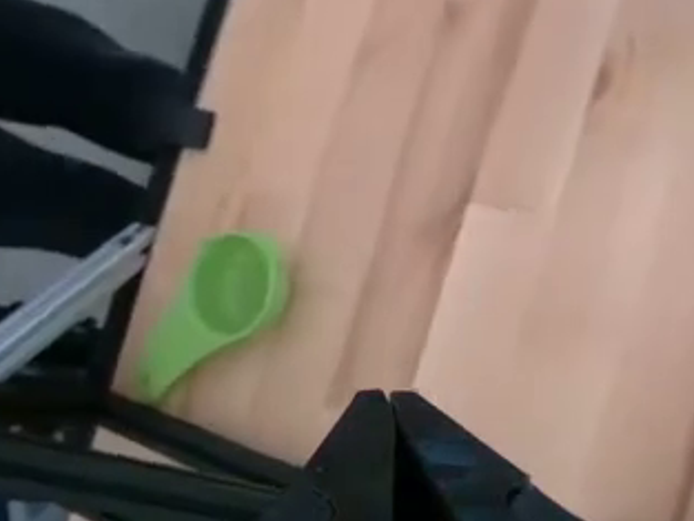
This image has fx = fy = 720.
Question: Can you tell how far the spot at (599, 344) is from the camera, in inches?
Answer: Looks like 13.6in.

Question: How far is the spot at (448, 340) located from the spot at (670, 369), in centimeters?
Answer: About 10.6cm apart.

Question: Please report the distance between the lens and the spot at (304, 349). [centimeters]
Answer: 40.8cm.

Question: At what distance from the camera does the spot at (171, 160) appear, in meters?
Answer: It's 0.471m away.

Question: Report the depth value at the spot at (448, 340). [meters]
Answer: It's about 0.375m away.

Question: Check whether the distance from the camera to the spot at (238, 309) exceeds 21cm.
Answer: Yes.

